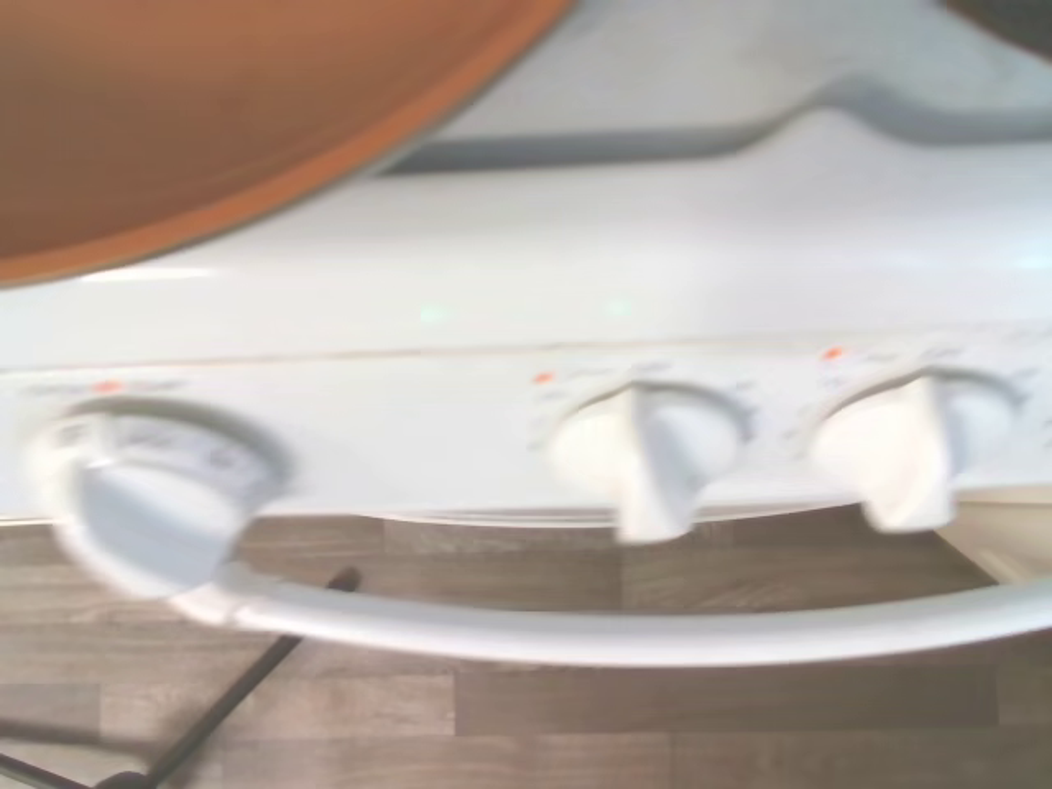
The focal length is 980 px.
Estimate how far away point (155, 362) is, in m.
0.23
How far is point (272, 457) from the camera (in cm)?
27.4
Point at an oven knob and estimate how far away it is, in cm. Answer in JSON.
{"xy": [645, 444], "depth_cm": 23.9}
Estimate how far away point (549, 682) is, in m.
1.11
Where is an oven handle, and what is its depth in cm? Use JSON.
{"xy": [242, 599], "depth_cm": 35.2}
